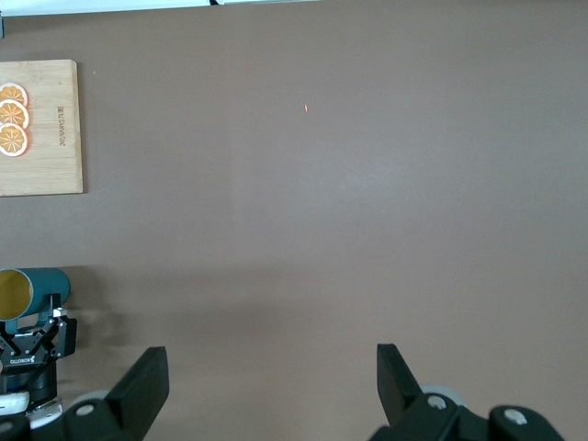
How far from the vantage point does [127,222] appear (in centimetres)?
64.6

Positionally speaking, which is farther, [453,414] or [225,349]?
[225,349]

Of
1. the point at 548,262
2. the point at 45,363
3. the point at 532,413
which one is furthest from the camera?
the point at 548,262

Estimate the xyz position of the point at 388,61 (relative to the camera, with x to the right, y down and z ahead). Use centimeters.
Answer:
(16.3, -28.5, 62.6)

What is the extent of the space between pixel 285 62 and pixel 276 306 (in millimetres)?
436

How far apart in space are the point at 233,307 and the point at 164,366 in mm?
509

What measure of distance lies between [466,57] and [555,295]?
0.45 metres

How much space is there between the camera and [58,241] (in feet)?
2.13

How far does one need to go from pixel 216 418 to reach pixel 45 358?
0.30m

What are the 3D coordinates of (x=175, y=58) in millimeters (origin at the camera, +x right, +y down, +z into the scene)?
(-219, -295, 637)

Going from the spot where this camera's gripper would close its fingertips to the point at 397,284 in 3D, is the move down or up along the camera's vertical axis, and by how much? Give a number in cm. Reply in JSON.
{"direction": "down", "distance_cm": 5.2}

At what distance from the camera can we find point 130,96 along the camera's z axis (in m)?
0.64

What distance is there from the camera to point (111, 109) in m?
0.64

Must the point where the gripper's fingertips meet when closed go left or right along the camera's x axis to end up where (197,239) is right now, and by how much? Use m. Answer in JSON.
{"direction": "left", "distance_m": 0.167}

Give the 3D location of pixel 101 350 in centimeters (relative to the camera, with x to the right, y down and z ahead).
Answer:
(-36.1, 23.8, 65.3)

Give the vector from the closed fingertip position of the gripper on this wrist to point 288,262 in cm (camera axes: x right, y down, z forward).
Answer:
(-0.2, 1.3, 47.6)

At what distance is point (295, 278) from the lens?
0.64 metres

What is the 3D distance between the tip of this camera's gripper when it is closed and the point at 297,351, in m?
0.51

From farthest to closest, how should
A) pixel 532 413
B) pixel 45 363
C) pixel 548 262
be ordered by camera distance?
pixel 548 262 → pixel 45 363 → pixel 532 413

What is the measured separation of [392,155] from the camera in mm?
630

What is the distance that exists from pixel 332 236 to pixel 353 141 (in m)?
0.17

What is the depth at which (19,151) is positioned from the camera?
0.63 metres

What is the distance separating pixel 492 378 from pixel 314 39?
0.69 metres

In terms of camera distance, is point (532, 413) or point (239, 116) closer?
point (532, 413)

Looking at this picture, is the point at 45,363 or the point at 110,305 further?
the point at 110,305

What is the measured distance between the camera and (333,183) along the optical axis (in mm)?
634

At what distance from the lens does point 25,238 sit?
0.65 m
